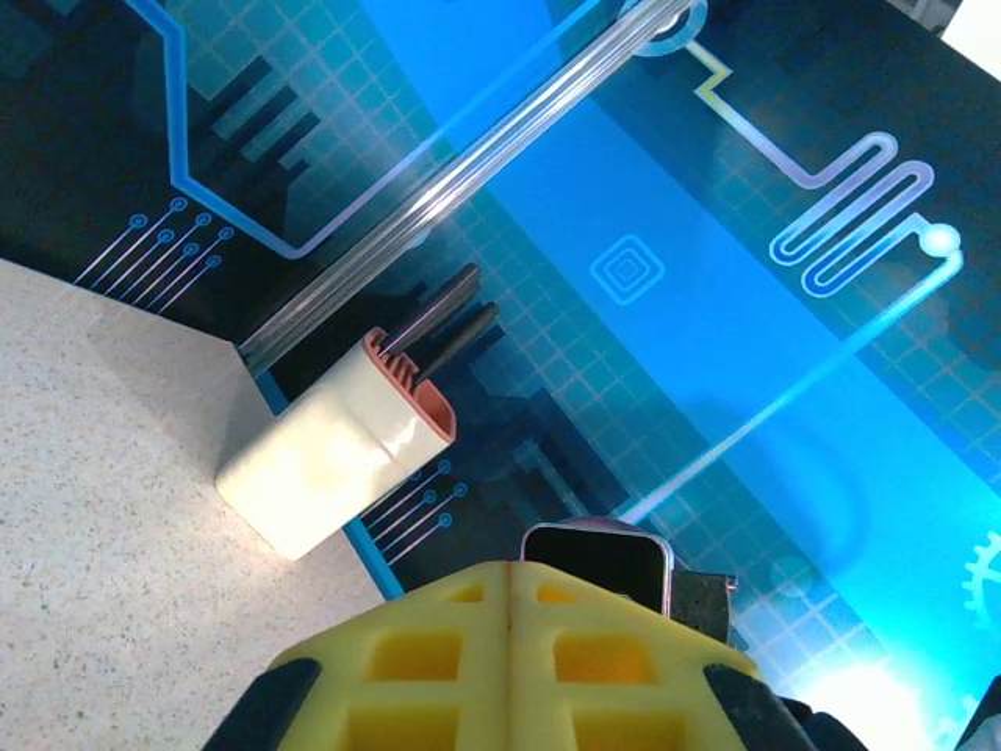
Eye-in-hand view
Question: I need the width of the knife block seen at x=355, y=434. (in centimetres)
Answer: Best guess: 12.1 centimeters.

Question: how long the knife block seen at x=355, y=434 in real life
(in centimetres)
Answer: Maybe 20.3 centimeters.

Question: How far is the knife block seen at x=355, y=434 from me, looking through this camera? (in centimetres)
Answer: Approximately 56.5 centimeters.

